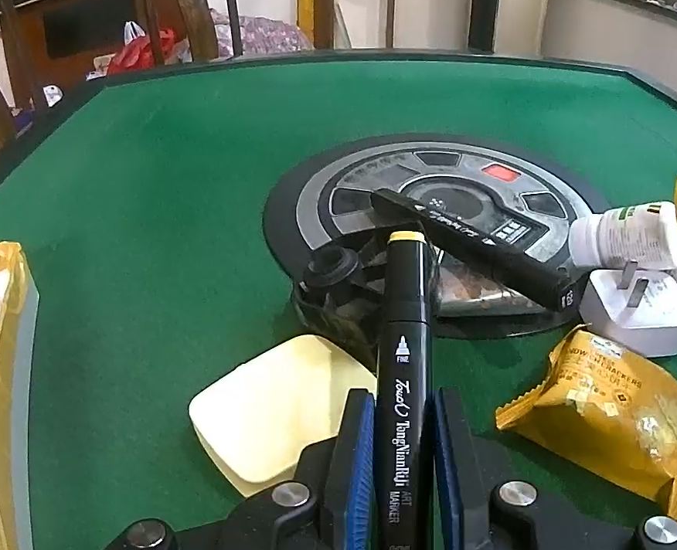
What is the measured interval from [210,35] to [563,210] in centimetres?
138.1

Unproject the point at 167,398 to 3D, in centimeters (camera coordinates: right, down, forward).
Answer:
(-7.6, 5.3, 19.5)

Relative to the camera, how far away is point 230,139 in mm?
405

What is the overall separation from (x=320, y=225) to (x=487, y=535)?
0.772ft

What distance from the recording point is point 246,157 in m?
0.373

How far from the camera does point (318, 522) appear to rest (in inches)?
3.04

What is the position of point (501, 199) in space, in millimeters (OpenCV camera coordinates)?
(110, -52, 310)

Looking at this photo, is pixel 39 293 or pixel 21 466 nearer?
pixel 21 466

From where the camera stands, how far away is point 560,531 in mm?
65

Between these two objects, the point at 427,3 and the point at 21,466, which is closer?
the point at 21,466

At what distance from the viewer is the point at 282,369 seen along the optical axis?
0.176 meters

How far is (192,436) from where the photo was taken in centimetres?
18.1

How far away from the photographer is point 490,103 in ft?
1.524

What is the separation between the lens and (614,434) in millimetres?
135

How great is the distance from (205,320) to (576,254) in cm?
19.0

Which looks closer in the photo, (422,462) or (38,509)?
(422,462)

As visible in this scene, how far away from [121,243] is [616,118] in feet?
1.641

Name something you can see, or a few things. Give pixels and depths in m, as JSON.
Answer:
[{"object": "green table", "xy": [154, 205], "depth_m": 0.324}, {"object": "black marker", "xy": [399, 391], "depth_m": 0.116}, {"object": "yellow snack packet", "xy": [610, 422], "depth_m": 0.136}, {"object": "black clip", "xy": [340, 290], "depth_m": 0.199}, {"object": "white plug", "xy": [641, 314], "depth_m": 0.177}, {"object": "pale yellow box", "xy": [270, 414], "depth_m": 0.160}]
